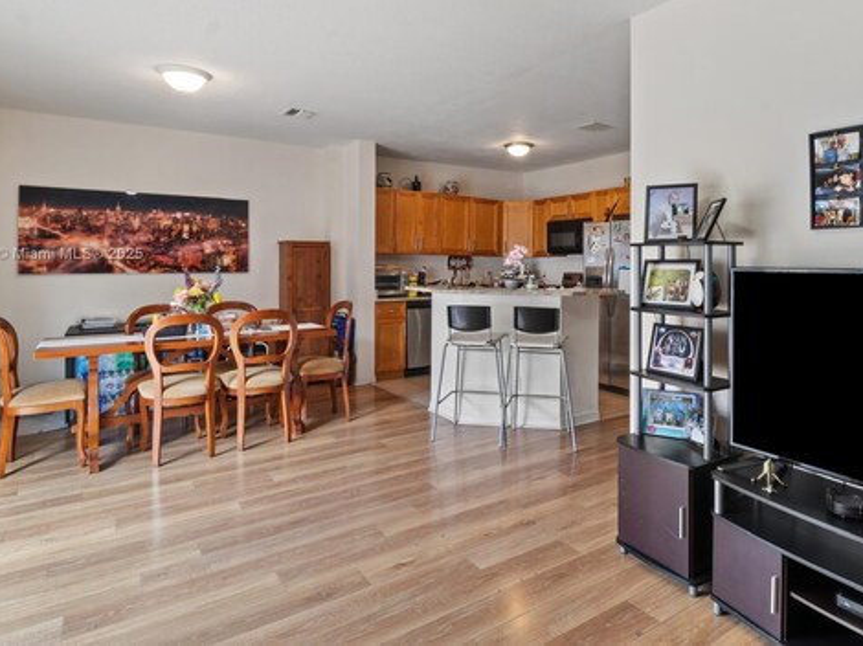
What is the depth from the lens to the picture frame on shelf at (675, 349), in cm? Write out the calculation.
Edge pixels: (674, 324), (674, 378)
Real size across the view ≈ 23.9 cm
Apparent size = 378 − 324 = 54 px
Focal length ≈ 560 px
Depth = focal length × real size / apparent size = 560 × 23.9 / 54 = 247.9 cm
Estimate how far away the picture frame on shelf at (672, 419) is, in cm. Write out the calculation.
Edge pixels: (641, 416), (703, 416)
Real size across the view ≈ 28.7 cm
Apparent size = 703 − 641 = 62 px
Depth = focal length × real size / apparent size = 560 × 28.7 / 62 = 259.2 cm
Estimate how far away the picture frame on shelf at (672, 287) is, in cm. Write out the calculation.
Edge pixels: (642, 284), (702, 284)
Real size across the view ≈ 27.3 cm
Apparent size = 702 − 642 = 60 px
Depth = focal length × real size / apparent size = 560 × 27.3 / 60 = 254.8 cm
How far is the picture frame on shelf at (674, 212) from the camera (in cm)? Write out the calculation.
Edge pixels: (671, 184), (671, 241)
Real size across the view ≈ 26.6 cm
Apparent size = 241 − 184 = 57 px
Depth = focal length × real size / apparent size = 560 × 26.6 / 57 = 261.3 cm
